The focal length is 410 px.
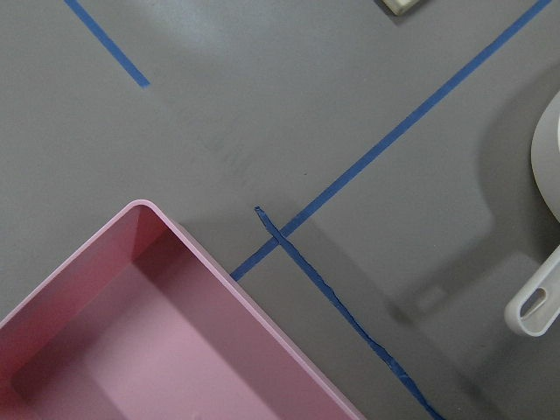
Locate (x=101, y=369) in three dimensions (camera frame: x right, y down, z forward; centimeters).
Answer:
(-17.1, 15.0, 38.7)

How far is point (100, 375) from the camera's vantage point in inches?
15.20

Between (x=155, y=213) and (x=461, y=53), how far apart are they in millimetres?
348

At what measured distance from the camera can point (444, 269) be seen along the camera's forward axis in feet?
1.322

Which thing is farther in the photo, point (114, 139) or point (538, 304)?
point (114, 139)

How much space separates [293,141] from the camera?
0.414 m

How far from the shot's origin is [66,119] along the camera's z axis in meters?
0.413

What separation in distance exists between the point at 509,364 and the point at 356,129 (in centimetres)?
27.5

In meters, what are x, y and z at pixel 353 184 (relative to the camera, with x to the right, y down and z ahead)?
(0.074, -0.028, 0.410)

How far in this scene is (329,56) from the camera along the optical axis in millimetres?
423

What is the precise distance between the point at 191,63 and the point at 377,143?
0.209 meters

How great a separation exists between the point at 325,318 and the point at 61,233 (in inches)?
10.73

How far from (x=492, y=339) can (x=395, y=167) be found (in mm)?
193

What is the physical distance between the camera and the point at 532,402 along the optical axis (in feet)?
1.284

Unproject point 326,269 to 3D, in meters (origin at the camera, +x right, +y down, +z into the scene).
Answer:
(0.046, 0.056, 0.401)

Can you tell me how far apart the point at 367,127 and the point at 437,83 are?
0.284 feet

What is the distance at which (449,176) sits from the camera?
412mm

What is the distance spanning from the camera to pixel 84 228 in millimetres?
402

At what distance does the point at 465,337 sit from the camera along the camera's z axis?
39.7 centimetres

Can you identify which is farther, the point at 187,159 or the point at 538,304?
the point at 187,159

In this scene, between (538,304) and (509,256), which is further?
(509,256)
